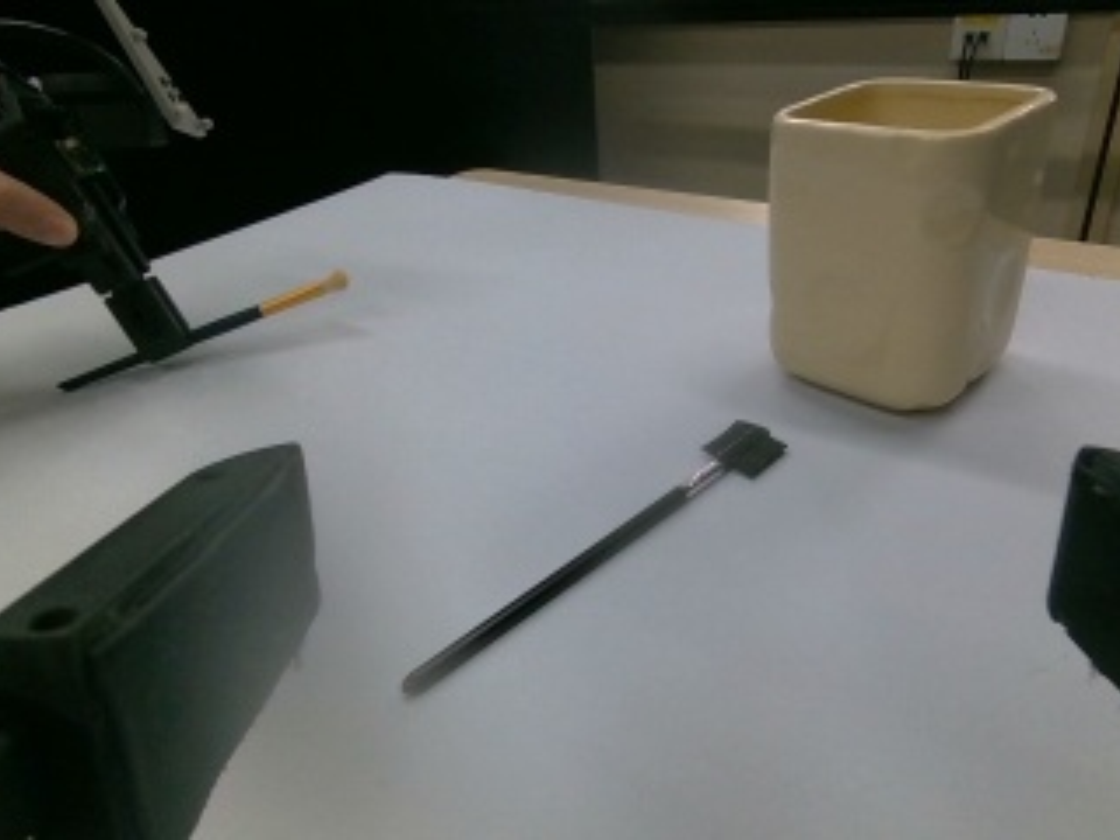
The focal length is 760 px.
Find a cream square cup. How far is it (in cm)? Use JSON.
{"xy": [897, 239], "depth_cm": 26.2}
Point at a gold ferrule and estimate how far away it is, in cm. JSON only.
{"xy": [295, 299], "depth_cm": 43.3}
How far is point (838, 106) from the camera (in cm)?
31.0
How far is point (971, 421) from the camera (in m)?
0.295
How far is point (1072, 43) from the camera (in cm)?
125.3
